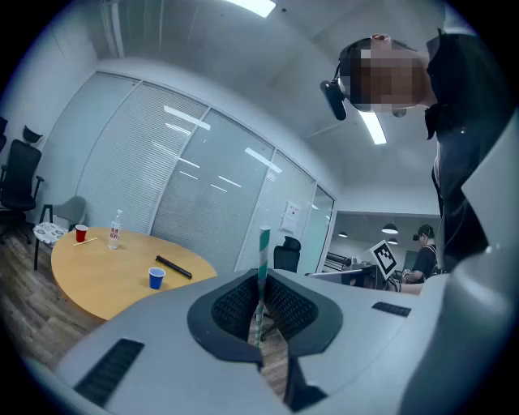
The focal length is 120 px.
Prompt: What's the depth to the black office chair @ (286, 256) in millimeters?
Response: around 1441 millimeters

